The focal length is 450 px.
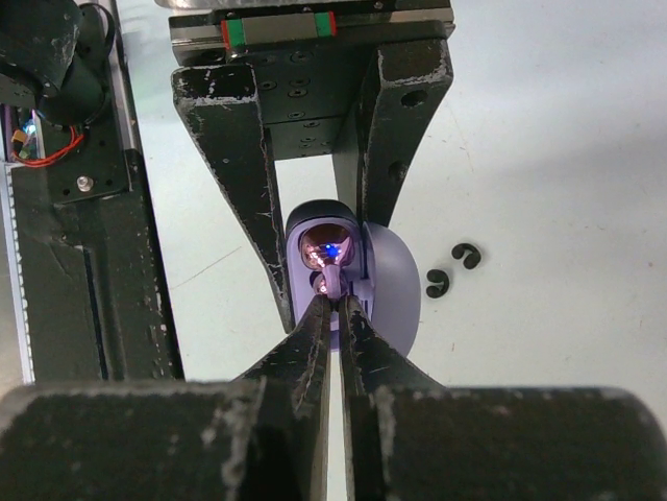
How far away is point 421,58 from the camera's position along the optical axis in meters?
0.12

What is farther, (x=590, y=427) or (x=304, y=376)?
(x=304, y=376)

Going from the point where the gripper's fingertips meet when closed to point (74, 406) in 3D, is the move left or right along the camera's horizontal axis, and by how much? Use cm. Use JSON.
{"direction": "left", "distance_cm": 2.0}

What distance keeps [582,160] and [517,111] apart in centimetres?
8.1

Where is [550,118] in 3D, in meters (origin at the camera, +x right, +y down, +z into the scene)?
(0.222, -0.134, 0.453)

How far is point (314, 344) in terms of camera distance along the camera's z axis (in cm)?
9.8

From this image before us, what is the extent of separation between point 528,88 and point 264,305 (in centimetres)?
34.6

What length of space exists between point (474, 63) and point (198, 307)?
369 mm

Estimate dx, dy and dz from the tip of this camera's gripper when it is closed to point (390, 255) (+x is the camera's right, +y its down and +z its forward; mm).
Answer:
(19, -16, 6)

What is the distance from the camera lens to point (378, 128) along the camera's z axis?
13.5 centimetres

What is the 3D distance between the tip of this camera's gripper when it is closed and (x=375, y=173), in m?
0.05

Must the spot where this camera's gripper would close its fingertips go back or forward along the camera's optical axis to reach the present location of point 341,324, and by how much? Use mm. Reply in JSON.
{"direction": "back", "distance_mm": 32}

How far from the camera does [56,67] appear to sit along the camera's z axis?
0.34m

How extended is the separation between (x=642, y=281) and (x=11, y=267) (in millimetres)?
595

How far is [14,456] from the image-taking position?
3.1 cm

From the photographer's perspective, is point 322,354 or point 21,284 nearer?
point 322,354

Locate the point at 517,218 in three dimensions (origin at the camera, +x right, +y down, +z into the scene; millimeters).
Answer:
(179, -31, 434)

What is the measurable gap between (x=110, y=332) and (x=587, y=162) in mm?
486

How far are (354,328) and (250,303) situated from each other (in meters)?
0.32

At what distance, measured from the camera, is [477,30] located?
18.44 inches

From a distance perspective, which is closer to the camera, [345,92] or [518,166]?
[345,92]

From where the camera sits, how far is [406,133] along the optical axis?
5.46 inches

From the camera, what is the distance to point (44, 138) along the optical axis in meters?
0.43

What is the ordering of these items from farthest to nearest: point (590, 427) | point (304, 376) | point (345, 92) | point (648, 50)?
point (648, 50) > point (345, 92) > point (304, 376) > point (590, 427)

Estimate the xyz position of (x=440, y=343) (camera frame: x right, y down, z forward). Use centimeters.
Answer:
(9.9, 8.6, 41.2)

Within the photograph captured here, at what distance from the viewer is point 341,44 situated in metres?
0.12

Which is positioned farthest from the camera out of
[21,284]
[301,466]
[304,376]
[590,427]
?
[21,284]
